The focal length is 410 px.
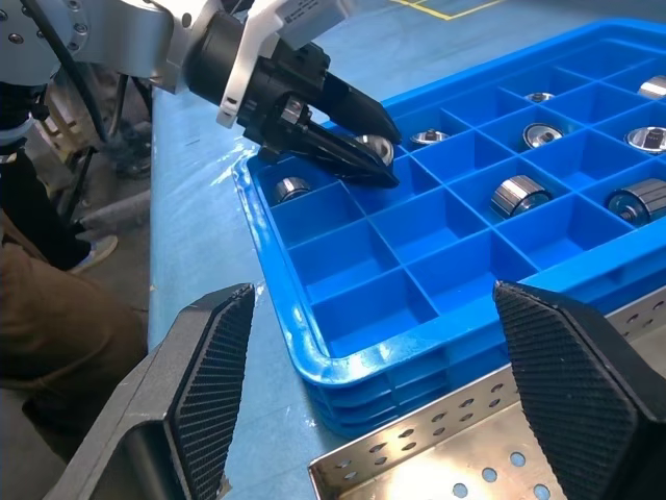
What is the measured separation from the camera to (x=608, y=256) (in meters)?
0.18

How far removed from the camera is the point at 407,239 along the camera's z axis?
0.29 m

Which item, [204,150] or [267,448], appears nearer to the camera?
[267,448]

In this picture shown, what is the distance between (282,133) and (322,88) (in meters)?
0.04

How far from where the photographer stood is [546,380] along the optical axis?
8.1cm

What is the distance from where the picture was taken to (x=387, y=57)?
0.58m

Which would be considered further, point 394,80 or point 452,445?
point 394,80

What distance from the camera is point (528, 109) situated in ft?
1.05

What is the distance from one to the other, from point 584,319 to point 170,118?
625 mm

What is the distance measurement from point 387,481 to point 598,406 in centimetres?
14.9

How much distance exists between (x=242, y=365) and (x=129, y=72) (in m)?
0.22

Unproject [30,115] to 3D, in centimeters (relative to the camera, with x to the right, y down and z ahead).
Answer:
(-20.1, -9.0, 27.6)

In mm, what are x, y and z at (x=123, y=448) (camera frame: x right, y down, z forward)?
(-29, 28, 58)

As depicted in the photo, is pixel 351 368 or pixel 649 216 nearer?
pixel 351 368

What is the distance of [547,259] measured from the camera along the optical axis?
0.828ft

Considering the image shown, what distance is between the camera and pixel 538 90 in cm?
37.0

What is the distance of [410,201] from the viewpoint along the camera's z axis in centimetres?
27.2

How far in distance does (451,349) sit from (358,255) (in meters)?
0.12

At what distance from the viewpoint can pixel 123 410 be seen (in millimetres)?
61

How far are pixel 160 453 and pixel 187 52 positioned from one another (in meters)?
0.23

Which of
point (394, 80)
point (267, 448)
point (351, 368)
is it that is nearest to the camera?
point (351, 368)

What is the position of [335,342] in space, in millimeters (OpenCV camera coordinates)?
(5, 56, 249)

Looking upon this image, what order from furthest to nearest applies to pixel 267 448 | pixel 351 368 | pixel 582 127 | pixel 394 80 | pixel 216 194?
pixel 394 80 > pixel 216 194 > pixel 582 127 > pixel 267 448 > pixel 351 368
